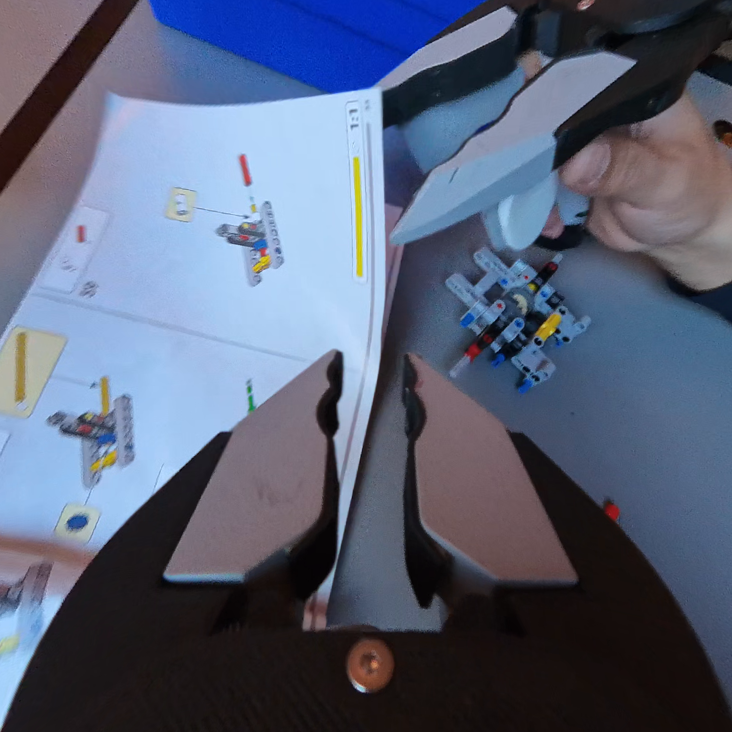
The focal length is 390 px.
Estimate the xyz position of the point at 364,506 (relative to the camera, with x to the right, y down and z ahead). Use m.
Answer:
(-0.001, 0.080, 0.212)

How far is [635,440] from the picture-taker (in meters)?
0.256

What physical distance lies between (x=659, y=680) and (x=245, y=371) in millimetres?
208

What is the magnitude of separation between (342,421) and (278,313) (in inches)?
2.99

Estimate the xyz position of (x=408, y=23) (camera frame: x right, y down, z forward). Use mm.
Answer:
(26, -205, 252)

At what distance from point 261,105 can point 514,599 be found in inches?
12.53

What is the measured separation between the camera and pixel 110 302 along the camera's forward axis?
0.730 feet

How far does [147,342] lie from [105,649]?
0.192m

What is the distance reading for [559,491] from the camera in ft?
0.251

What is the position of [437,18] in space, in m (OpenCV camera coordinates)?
(0.043, -0.201, 0.244)

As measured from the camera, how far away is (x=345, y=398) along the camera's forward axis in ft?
0.747

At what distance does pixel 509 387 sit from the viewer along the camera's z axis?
0.254m

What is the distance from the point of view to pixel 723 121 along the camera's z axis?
15.69 inches

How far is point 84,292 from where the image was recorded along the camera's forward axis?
0.728ft

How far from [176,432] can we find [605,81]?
0.773 feet

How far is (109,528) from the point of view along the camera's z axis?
18.4 cm

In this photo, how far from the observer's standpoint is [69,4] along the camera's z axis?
297mm

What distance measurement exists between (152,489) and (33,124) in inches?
9.53
